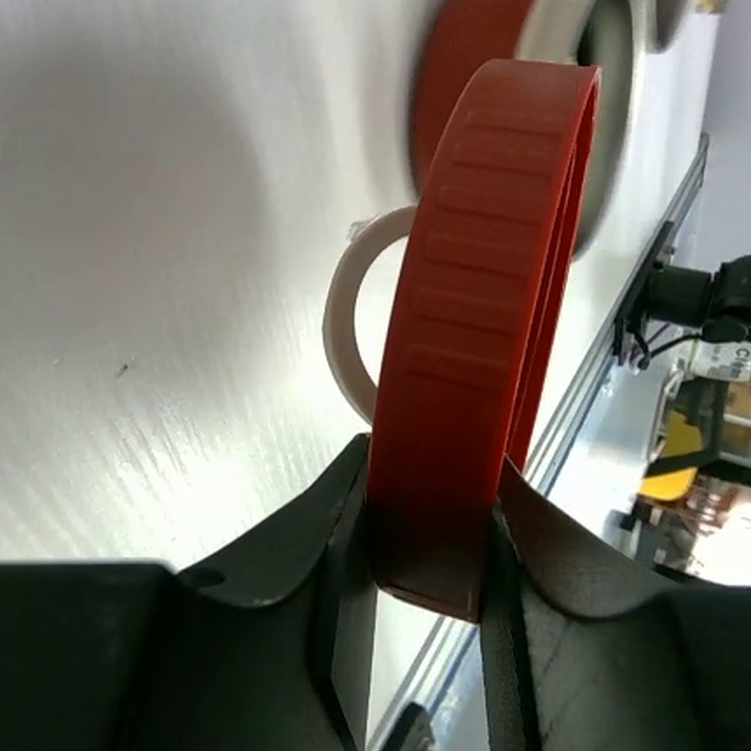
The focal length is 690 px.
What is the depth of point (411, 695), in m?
0.417
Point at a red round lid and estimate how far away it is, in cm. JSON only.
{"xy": [488, 252], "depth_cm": 9.6}
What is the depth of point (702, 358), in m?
1.189
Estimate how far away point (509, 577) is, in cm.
7.8
